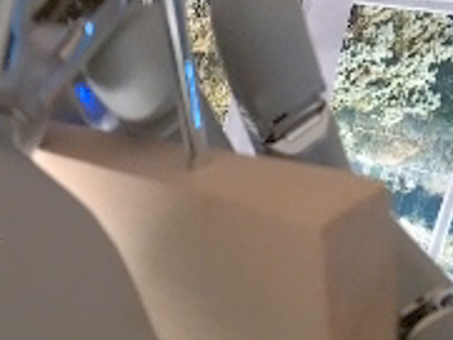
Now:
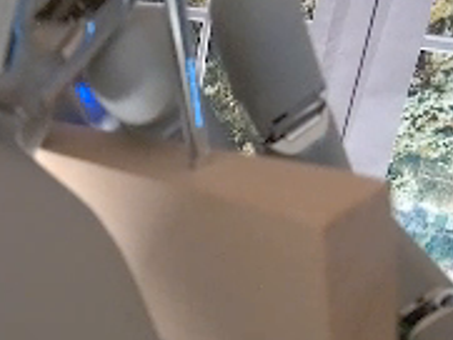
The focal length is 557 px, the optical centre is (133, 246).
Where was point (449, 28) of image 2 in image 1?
out of view
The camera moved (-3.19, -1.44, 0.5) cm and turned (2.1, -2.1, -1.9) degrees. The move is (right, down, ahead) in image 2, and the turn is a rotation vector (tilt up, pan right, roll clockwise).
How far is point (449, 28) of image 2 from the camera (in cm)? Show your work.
Match in image 1: out of view, so can't triangulate
Estimated depth ≈ 46.0 cm
